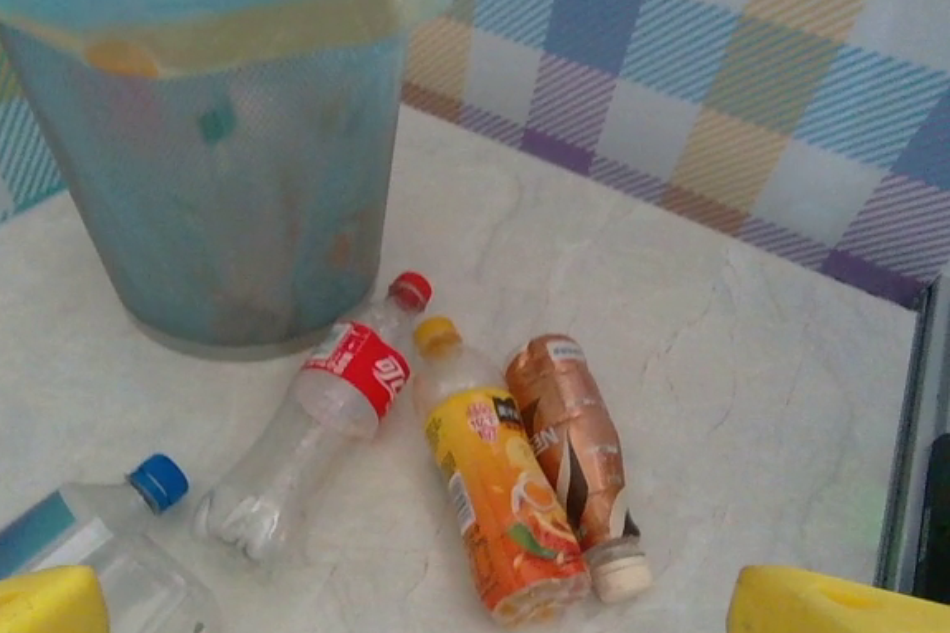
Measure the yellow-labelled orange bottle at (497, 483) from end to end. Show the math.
True size ≈ 20.8 cm
Endpoints: (438, 317), (545, 618)
Size in the image = sqrt((545 - 438)^2 + (618 - 317)^2) = 319 px
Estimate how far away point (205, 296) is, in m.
0.43
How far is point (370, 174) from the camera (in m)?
0.41
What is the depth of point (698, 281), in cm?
57.7
